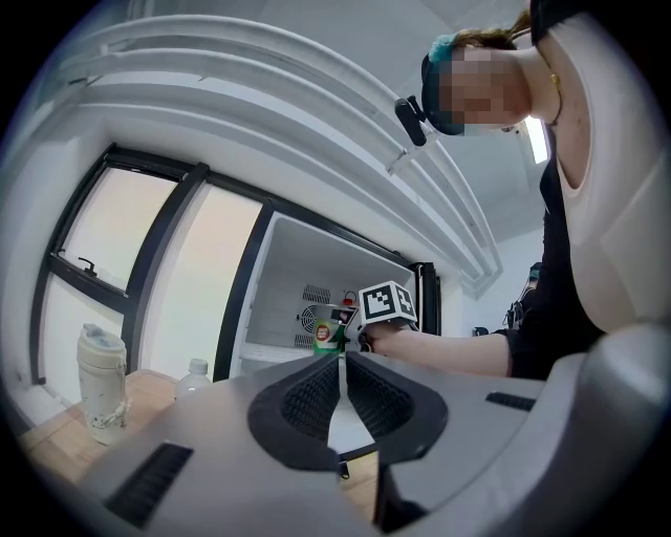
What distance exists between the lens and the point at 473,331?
5.707ft

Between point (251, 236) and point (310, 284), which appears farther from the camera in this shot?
point (310, 284)

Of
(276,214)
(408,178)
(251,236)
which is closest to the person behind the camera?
(251,236)

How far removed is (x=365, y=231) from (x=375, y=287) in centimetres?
103.4

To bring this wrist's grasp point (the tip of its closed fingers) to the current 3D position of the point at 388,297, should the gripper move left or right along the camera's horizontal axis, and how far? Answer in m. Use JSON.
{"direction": "right", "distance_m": 0.076}

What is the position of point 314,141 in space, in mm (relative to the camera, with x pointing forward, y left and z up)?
(796, 137, 779)

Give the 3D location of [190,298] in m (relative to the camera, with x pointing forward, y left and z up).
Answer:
(0.607, 0.720, -0.141)

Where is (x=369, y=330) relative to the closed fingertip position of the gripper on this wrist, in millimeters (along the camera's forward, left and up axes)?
(143, -47, -50)

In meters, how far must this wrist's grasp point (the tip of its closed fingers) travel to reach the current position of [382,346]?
0.167

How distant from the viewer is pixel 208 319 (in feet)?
2.066

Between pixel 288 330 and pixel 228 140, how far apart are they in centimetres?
94.6

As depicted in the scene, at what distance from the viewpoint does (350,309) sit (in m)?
0.290

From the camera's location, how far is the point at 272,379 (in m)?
0.068

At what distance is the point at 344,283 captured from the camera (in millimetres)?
520

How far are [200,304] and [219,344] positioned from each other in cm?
70.0

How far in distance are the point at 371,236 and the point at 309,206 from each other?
563 mm

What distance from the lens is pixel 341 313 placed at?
0.297 metres

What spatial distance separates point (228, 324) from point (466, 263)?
2521mm

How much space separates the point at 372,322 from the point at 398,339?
0.051 metres

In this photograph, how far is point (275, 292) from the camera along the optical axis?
16.06 inches

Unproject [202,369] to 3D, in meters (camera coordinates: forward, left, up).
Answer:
(0.173, 0.203, -0.152)

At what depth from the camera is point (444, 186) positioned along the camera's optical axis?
3.082ft

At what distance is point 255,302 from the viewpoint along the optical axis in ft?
1.220

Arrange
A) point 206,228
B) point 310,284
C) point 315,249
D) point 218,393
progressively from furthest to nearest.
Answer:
point 206,228 > point 310,284 > point 315,249 > point 218,393

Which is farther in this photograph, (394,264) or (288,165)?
(288,165)

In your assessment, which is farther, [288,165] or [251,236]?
[288,165]

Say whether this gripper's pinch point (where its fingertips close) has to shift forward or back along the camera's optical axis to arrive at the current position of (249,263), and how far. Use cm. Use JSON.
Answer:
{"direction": "forward", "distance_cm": 9.9}
